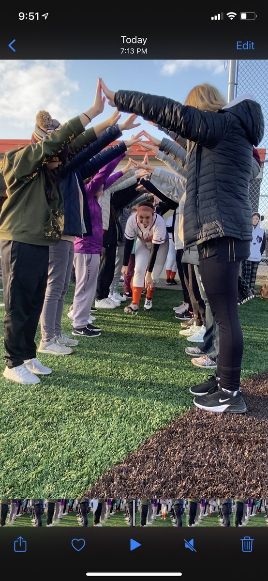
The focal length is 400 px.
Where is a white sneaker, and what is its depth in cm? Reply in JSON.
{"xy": [54, 348], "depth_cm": 283.5}
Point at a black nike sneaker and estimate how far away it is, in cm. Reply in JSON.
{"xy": [221, 402], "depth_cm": 202.3}
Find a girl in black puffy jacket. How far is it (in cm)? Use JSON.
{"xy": [214, 209], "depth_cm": 183.5}
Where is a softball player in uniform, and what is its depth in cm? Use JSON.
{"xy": [145, 252], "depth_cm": 436.1}
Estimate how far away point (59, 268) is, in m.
2.930
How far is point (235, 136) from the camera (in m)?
1.782
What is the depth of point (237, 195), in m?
1.842
